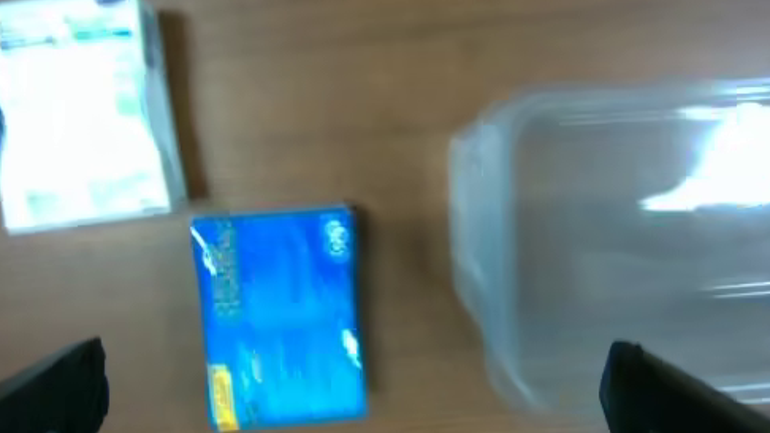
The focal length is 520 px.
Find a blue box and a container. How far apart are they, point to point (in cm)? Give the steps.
Blue box: at (273, 256), depth ≈ 26.4 cm
Container: at (658, 203), depth ≈ 30.8 cm
Offset across the image ≈ 22.6 cm
Depth offset = 30.8 - 26.4 = 4.4 cm
Total distance = √(offset across the image² + depth offset²) = √(22.6² + 4.4²) = 23.0 cm
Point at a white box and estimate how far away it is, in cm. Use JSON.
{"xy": [65, 48], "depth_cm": 24.3}
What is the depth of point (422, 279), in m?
0.302
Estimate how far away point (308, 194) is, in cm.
29.5
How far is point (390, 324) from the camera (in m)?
0.303
